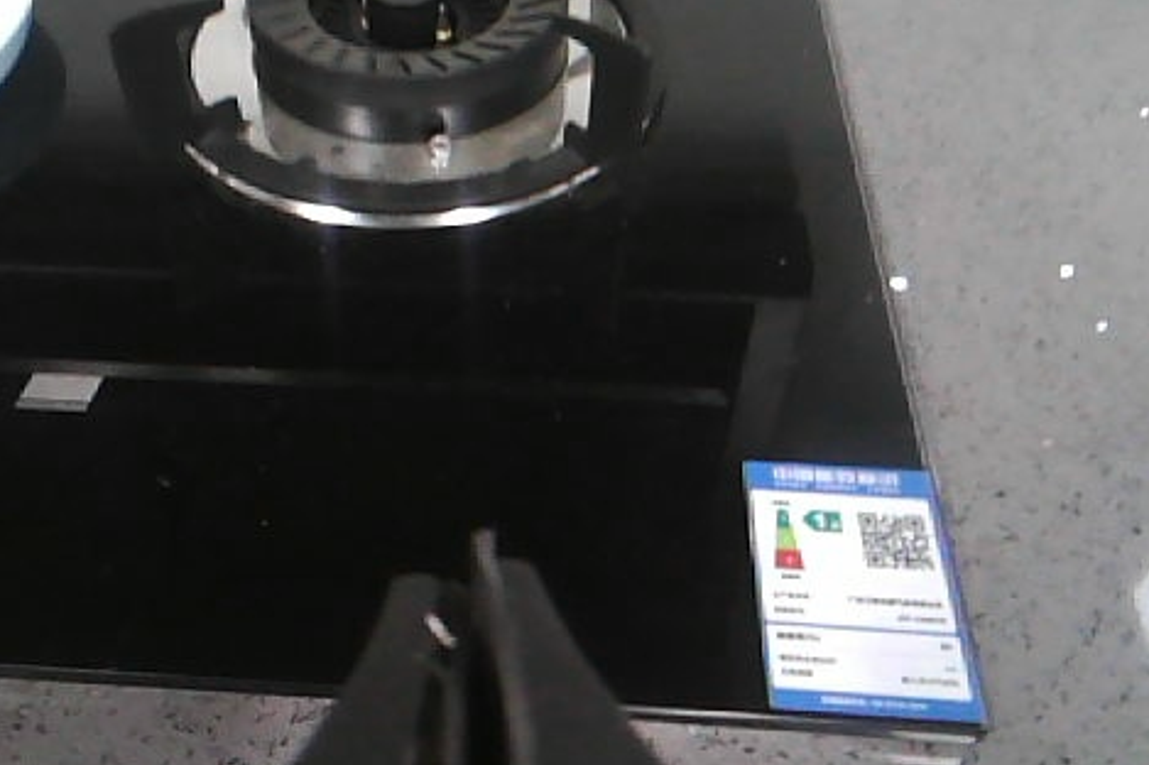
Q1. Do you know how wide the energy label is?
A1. 4.6 centimeters

